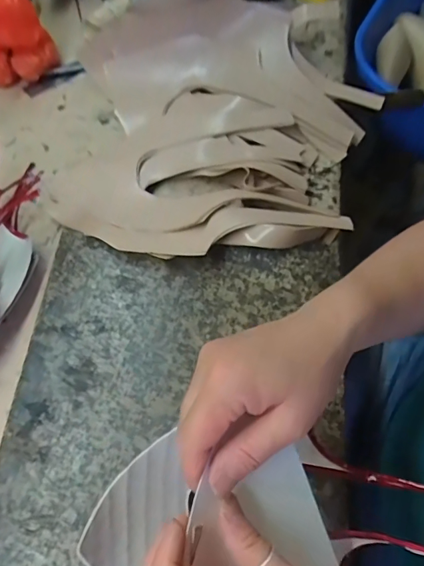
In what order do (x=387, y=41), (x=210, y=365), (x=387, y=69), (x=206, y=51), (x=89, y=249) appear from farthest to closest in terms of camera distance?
1. (x=387, y=69)
2. (x=387, y=41)
3. (x=206, y=51)
4. (x=89, y=249)
5. (x=210, y=365)

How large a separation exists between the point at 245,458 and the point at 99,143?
473 mm

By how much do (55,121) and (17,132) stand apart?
0.052m

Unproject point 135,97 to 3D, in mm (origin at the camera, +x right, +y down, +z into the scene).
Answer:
(-108, -261, 624)

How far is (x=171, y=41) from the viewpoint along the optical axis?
1.973 feet

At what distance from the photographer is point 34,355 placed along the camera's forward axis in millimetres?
406

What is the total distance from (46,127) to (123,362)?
37.6 cm

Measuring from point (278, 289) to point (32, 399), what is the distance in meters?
0.254

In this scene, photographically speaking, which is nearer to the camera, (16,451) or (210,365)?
(210,365)

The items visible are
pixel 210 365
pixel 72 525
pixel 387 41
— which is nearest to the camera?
pixel 210 365

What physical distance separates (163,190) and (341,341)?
336mm

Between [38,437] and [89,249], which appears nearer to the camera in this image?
[38,437]

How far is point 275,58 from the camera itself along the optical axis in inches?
22.92

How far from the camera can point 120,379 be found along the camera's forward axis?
1.279ft

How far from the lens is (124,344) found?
407mm

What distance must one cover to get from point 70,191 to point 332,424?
389 mm

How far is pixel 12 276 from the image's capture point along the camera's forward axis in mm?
452

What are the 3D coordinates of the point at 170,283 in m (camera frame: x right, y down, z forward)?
(-0.042, 0.001, 0.437)

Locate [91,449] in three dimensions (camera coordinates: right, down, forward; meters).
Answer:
(-0.104, 0.144, 0.362)

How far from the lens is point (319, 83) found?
579 mm

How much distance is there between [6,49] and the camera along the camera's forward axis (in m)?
0.602

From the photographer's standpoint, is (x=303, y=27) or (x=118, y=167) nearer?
(x=118, y=167)

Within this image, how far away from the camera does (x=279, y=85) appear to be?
0.569 metres
